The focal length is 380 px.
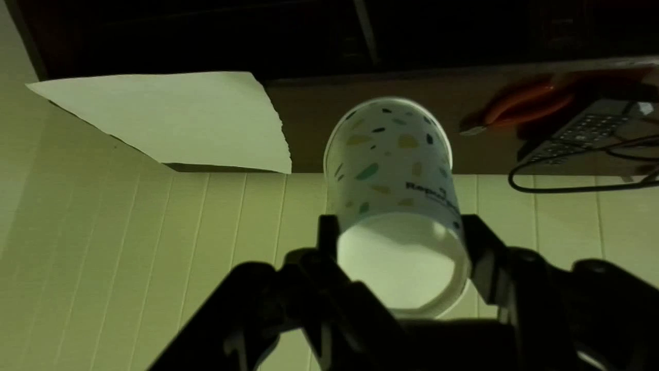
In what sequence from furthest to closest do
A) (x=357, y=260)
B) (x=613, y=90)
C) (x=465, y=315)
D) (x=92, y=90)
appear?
(x=465, y=315), (x=92, y=90), (x=613, y=90), (x=357, y=260)

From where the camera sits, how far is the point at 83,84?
0.39 m

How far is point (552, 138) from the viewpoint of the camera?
390 mm

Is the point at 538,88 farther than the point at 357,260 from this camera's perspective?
Yes

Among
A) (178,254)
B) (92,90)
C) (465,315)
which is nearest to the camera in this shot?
(92,90)

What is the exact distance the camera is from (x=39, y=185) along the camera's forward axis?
2.652 feet

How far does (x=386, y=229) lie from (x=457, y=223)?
2.9 cm

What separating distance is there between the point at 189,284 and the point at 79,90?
37.8cm

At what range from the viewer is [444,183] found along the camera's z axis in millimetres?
161

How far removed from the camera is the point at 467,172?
0.58 meters

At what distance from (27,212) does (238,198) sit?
48.5 centimetres

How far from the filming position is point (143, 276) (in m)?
0.69

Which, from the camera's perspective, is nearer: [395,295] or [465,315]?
[395,295]

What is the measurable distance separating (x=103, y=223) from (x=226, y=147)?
1.228ft

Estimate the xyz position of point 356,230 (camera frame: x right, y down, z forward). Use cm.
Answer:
(1.0, 1.6, 14.4)

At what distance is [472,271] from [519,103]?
0.28 metres

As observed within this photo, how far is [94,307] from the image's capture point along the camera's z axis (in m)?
0.69

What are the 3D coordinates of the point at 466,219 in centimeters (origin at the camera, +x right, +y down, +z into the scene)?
(5.7, 1.4, 15.9)

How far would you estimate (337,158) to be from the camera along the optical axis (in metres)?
0.18

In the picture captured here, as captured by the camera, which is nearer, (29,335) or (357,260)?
(357,260)

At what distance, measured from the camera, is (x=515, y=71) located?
325 mm

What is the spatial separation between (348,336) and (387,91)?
32.1 cm

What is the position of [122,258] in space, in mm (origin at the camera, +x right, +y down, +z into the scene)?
(-391, 133, 708)
